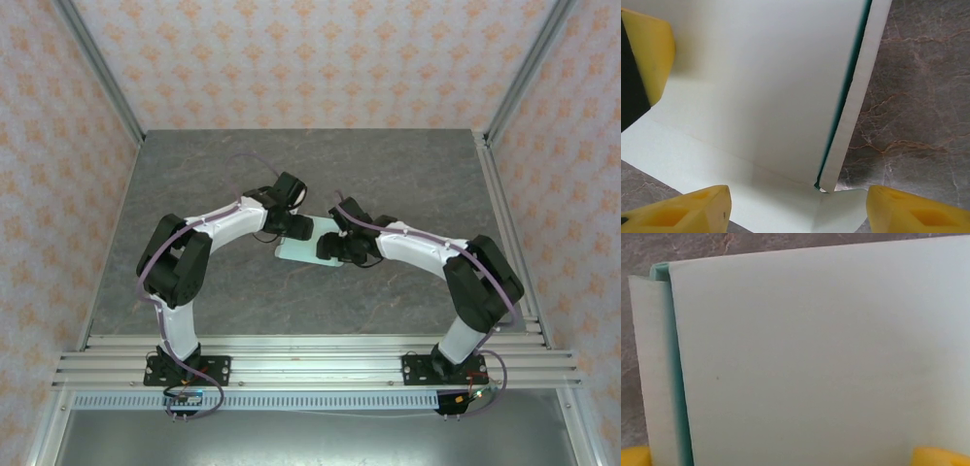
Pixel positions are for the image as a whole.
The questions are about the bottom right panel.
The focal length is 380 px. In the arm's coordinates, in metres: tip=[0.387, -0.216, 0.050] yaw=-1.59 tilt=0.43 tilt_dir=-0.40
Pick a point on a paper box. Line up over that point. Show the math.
Paper box: pixel (878, 382)
Going straight down, the gripper lands at: (783, 464)
Error right in the picture ≈ 0.023 m
Error up in the picture ≈ 0.020 m
Picture right, in the arm's axes = (cos(yaw), sin(yaw)) = (cos(-1.59), sin(-1.59)) = (-0.019, -1.000)
Picture up, in the arm's axes = (-sin(yaw), cos(yaw)) = (1.000, -0.019)
Move = error right * picture right + error up * picture up = 0.023 * (-0.019, -1.000) + 0.020 * (1.000, -0.019) = (0.020, -0.023) m
New position = tip + move = (0.387, -0.216) + (0.020, -0.023) = (0.407, -0.239) m
Length of the move = sqrt(0.020^2 + (-0.023)^2) = 0.030 m
Lined up before the move (within 0.02 m)? 0.030 >= 0.02, so no
